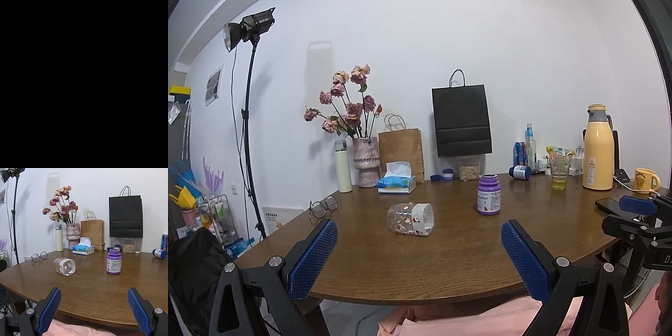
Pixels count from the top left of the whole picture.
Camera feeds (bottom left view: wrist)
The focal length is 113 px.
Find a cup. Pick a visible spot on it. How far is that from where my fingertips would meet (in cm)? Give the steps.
Where the fingertips would meet: at (95, 288), depth ≈ 12.9 cm
Cup: at (64, 266), depth ≈ 43.3 cm
Ahead = object depth − fingertip depth = 43.3 − 12.9 = 30.4 cm
Right of the fingertips ≈ -11.9 cm
Down from the fingertips ≈ -0.3 cm
Distance = √(ahead² + right² + down²) = √(30.4² + (-11.9)² + (-0.3)²) = 32.6 cm
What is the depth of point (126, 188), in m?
0.803
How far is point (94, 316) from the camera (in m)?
0.232
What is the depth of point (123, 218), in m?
0.773
